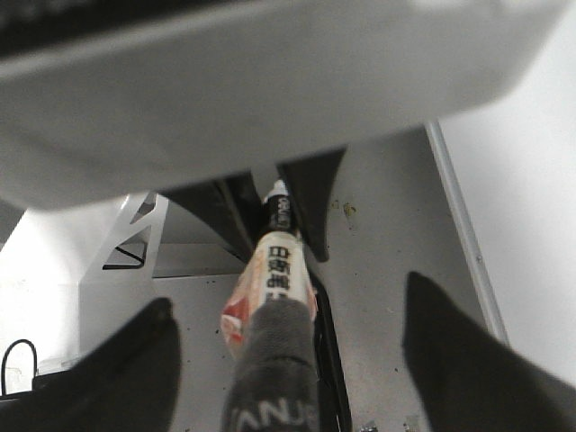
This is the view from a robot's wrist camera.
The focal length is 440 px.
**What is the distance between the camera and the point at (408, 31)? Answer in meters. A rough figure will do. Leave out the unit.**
0.07

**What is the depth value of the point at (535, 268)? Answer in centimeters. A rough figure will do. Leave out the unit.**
35

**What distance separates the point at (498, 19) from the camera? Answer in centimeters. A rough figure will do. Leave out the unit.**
8

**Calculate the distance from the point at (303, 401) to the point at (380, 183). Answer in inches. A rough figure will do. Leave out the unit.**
43

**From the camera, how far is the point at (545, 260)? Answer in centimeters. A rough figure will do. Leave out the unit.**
34

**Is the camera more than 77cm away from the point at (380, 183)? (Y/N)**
Y.

